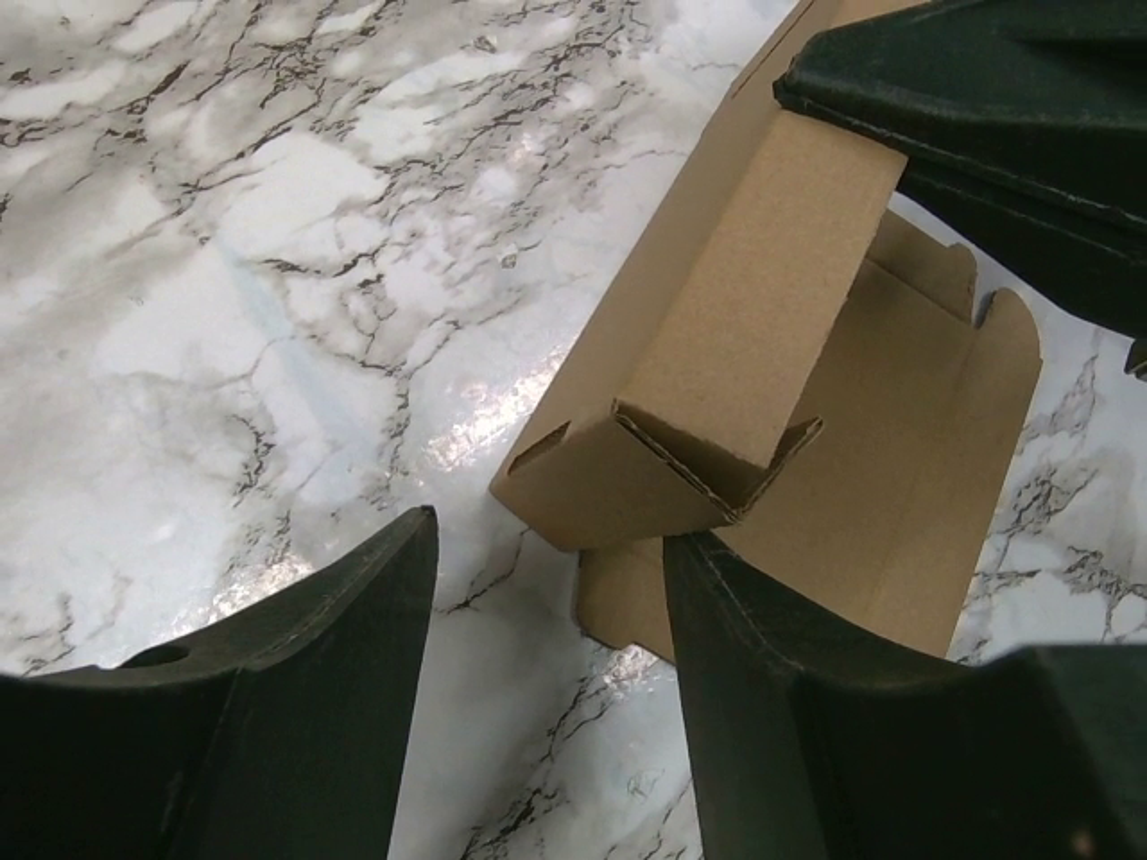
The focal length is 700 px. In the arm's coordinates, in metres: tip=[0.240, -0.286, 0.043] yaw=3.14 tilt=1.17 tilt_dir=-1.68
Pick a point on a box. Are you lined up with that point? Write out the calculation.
Box: at (746, 389)
Where the gripper would land, going straight down: (548, 527)
Gap right in the picture ≈ 0.016 m
Gap up in the picture ≈ 0.011 m
Picture right, in the arm's axes = (cos(yaw), sin(yaw)) = (cos(3.14), sin(3.14)) = (-1.000, 0.002)
Picture up, in the arm's axes = (-sin(yaw), cos(yaw)) = (-0.002, -1.000)
Move = gap right × picture right + gap up × picture up = 0.016 × (-1.000, 0.002) + 0.011 × (-0.002, -1.000) = (-0.016, -0.011) m
Goal = tip + move = (0.240, -0.286) + (-0.016, -0.011) = (0.224, -0.297) m
Length of the move = √((-0.016)² + (-0.011)²) = 0.019 m
Lined up (within 0.02 m)? 0.019 < 0.02, so yes
